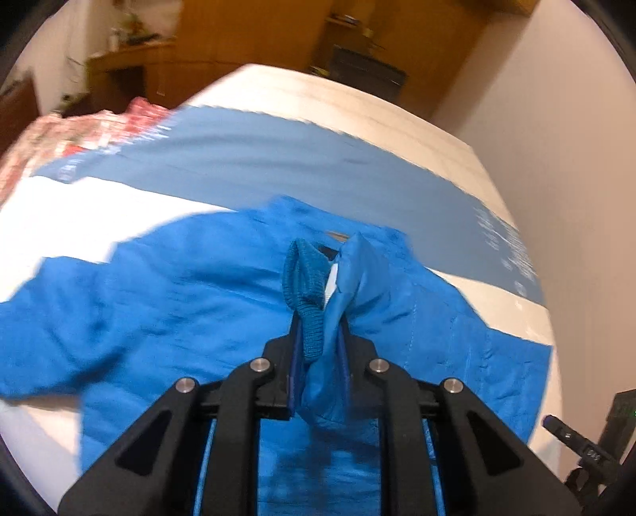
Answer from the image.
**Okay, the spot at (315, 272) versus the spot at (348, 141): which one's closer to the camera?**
The spot at (315, 272) is closer to the camera.

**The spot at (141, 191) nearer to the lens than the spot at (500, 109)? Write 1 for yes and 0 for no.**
1

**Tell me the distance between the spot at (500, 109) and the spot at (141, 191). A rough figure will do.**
~200 centimetres

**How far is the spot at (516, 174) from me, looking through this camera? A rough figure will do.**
Roughly 101 centimetres from the viewpoint.

